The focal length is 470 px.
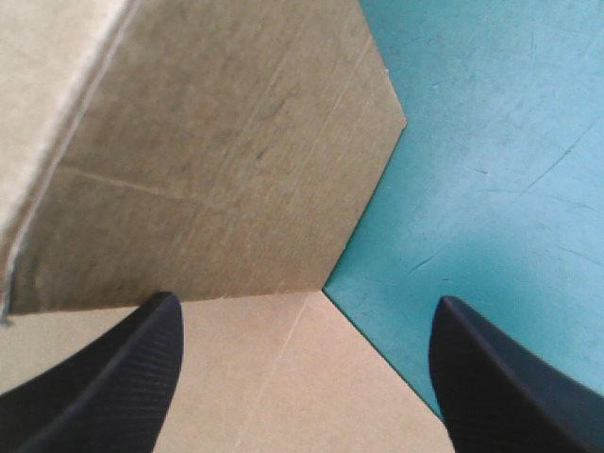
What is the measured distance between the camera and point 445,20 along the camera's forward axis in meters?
0.236

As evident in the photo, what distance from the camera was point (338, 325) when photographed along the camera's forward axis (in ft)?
0.793

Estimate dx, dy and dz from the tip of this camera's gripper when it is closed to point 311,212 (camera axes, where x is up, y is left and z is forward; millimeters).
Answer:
(29, -3, 61)

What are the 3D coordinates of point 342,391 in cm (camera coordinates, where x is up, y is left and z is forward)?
(-9.5, -2.1, 23.8)

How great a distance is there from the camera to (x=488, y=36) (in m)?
0.229

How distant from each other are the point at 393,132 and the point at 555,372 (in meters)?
0.155

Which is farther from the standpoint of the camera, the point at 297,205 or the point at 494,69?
the point at 494,69

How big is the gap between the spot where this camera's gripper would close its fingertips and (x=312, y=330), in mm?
128

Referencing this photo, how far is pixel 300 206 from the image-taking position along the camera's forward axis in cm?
17.0

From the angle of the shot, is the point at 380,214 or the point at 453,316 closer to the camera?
the point at 453,316

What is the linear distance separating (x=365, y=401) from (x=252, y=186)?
5.97 inches

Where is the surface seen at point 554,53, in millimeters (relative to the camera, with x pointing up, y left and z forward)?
(70, -118, 219)

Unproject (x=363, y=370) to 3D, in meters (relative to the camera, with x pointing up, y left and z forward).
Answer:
(-0.083, -0.032, 0.235)

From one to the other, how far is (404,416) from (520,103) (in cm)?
16.0

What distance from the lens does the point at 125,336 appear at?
94mm

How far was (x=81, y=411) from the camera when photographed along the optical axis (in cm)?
7.0

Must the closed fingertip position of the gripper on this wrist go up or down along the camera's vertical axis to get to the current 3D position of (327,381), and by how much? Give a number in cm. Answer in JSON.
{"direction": "down", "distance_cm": 5.9}

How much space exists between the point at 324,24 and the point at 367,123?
0.069 metres

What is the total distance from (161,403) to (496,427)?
7.1cm

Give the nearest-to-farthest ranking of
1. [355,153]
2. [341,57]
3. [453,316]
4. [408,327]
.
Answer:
[453,316] → [341,57] → [355,153] → [408,327]

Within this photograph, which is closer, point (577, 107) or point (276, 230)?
point (276, 230)

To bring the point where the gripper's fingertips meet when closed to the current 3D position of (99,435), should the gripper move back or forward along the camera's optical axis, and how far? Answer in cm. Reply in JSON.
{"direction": "back", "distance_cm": 4.5}

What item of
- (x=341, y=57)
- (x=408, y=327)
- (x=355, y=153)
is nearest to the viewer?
(x=341, y=57)

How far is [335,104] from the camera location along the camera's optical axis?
0.154 meters

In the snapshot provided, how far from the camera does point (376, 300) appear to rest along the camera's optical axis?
238 millimetres

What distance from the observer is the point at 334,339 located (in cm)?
24.2

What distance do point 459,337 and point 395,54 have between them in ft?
0.583
